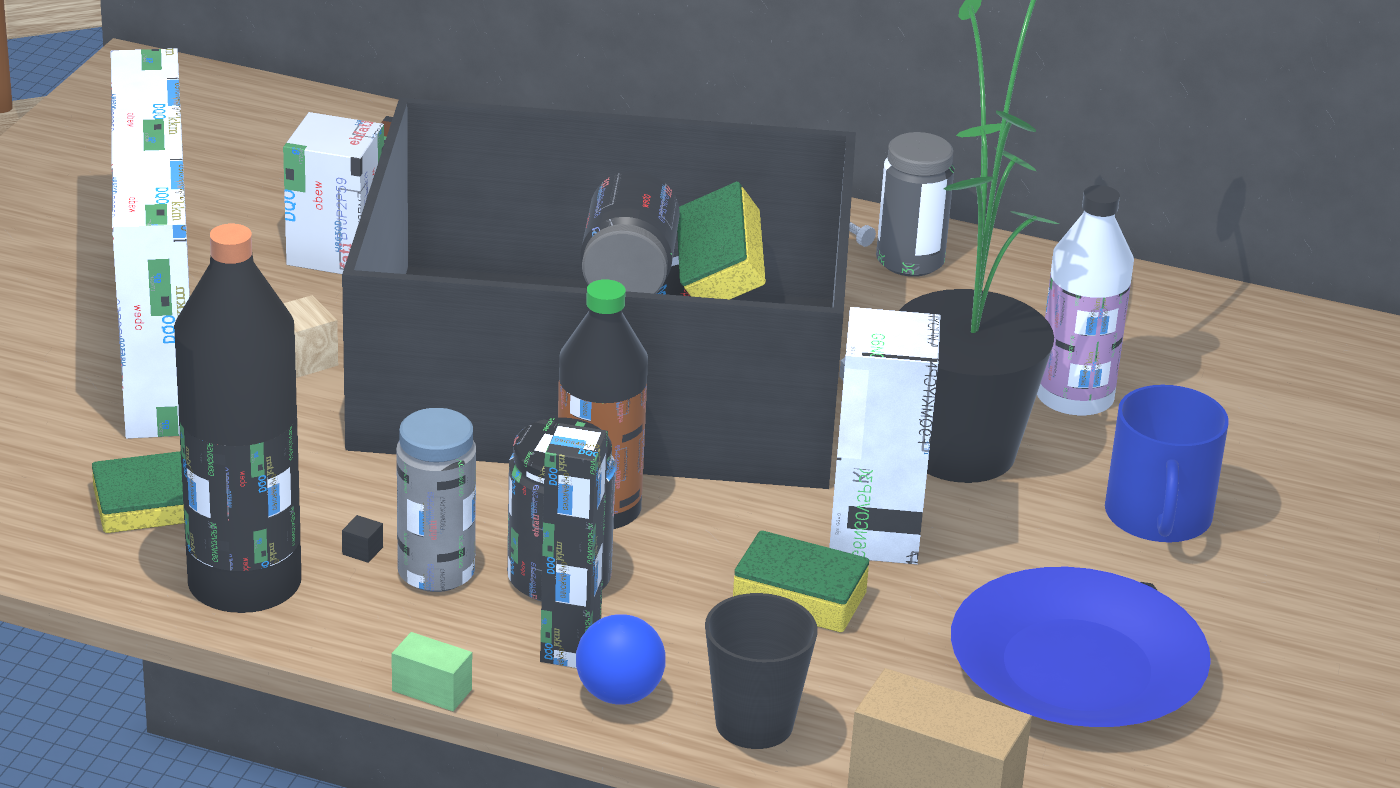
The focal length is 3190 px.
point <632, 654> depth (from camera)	233 cm
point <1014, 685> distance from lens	240 cm
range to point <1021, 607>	248 cm
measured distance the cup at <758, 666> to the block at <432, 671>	25 cm
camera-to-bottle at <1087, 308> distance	267 cm
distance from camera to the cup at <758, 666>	228 cm
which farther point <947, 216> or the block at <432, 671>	point <947, 216>
